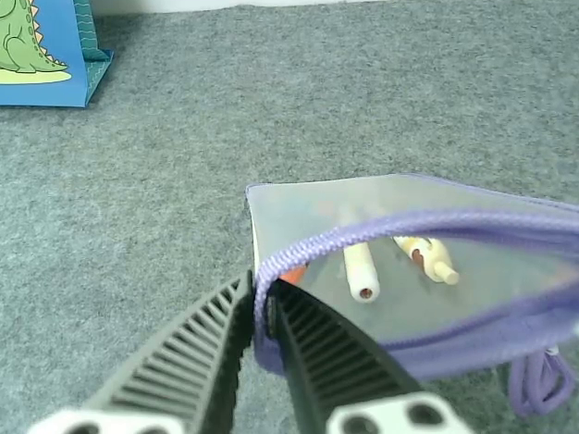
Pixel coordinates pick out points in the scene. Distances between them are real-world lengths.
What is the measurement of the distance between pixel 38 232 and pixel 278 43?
0.279 metres

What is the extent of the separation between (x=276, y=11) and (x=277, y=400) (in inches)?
15.08

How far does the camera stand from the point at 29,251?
0.318 meters

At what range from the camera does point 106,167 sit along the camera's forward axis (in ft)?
1.164

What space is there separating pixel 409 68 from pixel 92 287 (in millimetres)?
325

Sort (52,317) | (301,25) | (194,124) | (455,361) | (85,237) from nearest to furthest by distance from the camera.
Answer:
1. (455,361)
2. (52,317)
3. (85,237)
4. (194,124)
5. (301,25)

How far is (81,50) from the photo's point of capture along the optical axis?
0.371m

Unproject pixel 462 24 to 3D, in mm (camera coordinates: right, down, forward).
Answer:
(170, -188, 411)

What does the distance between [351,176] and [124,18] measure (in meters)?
0.327

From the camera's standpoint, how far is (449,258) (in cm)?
25.5

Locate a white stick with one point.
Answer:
(358, 266)

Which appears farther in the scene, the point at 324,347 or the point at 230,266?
the point at 230,266

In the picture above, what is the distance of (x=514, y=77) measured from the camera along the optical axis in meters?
0.369

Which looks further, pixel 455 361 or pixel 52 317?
pixel 52 317

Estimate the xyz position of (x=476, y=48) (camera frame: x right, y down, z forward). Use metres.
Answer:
(0.175, -0.157, 0.392)

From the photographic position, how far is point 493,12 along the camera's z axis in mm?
417

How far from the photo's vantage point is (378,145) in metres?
0.343

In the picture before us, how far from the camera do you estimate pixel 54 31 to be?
1.196 ft
